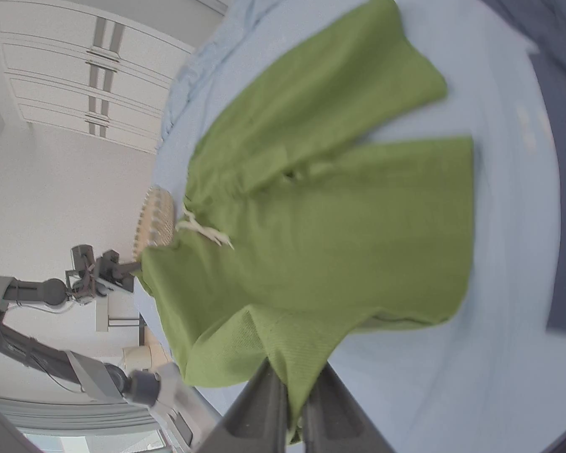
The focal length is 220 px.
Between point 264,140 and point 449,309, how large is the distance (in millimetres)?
248

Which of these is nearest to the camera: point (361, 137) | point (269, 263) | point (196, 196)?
point (361, 137)

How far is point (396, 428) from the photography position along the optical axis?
0.110m

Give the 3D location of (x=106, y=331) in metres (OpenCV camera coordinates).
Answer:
(-2.555, 1.448, 2.382)

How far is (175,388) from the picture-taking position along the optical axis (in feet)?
1.236

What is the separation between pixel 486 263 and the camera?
0.102 meters

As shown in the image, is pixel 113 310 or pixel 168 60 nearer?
pixel 168 60

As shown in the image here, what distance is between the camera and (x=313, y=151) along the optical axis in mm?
203

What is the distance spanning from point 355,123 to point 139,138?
8.244 feet

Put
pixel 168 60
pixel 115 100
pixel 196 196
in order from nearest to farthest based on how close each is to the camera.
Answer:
pixel 196 196 < pixel 168 60 < pixel 115 100

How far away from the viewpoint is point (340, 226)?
0.581 feet

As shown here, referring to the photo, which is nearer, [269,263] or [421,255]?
[421,255]

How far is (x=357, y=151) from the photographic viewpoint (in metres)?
0.177

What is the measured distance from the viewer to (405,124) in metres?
0.159

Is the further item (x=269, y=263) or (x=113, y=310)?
(x=113, y=310)

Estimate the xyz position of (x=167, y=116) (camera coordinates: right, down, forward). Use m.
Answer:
(-0.590, -0.571, 0.981)

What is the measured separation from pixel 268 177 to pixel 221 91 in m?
0.449

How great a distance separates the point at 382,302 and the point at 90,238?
3.551 metres

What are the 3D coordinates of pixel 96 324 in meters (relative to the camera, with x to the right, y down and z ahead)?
(-2.632, 1.318, 2.292)

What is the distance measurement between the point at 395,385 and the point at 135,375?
0.529 m

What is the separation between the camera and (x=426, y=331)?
11.9 cm

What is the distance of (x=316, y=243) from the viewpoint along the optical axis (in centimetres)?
19.1

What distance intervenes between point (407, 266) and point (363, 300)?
40mm
